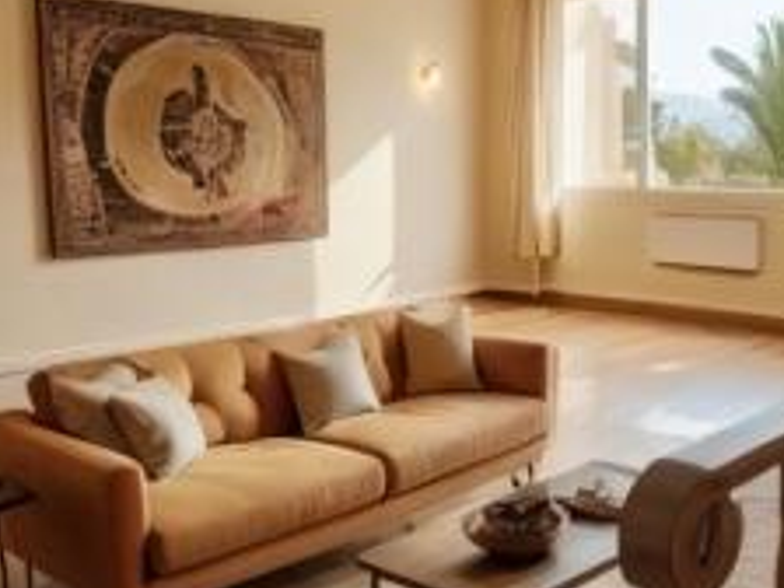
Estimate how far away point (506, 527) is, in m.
2.535
